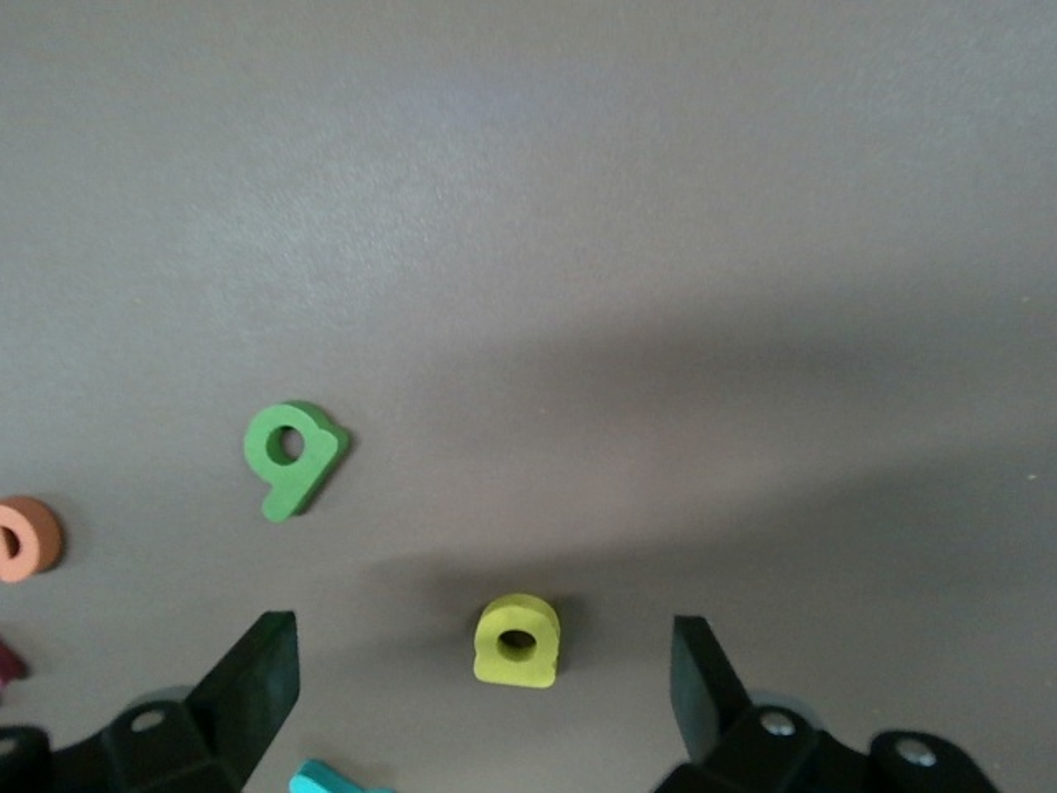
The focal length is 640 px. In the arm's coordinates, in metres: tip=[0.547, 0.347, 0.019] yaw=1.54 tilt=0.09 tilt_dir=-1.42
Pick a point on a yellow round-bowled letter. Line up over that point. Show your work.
Yellow round-bowled letter: at (516, 641)
Going straight down, the gripper lands at: (501, 594)
Offset right in the image ≈ 0.003 m
Offset up in the image ≈ -0.016 m
Image right, in the arm's axes = (cos(yaw), sin(yaw)) = (cos(1.54), sin(1.54)) = (0.031, 1.000)
Image up, in the arm's axes = (-sin(yaw), cos(yaw)) = (-1.000, 0.031)
Move = offset right × image right + offset up × image up = 0.003 × (0.031, 1.000) + (-0.016) × (-1.000, 0.031) = (0.016, 0.003) m
Goal = tip + move = (0.547, 0.347) + (0.016, 0.003) = (0.563, 0.350) m
Length of the move = √(0.016² + 0.003²) = 0.016 m
Lined up already (within 0.02 m)? 0.016 < 0.02, so yes
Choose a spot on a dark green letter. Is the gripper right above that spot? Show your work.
Dark green letter: at (293, 456)
Going straight down, the gripper lands at: (501, 594)
Offset right in the image ≈ -0.061 m
Offset up in the image ≈ 0.040 m
Image right, in the arm's axes = (cos(yaw), sin(yaw)) = (cos(1.54), sin(1.54)) = (0.031, 1.000)
Image up, in the arm's axes = (-sin(yaw), cos(yaw)) = (-1.000, 0.031)
Move = offset right × image right + offset up × image up = -0.061 × (0.031, 1.000) + 0.040 × (-1.000, 0.031) = (-0.042, -0.060) m
Goal = tip + move = (0.547, 0.347) + (-0.042, -0.060) = (0.505, 0.287) m
Length of the move = √((-0.042)² + (-0.060)²) = 0.073 m
Lined up (within 0.02 m)? 0.073 ≥ 0.02, so no
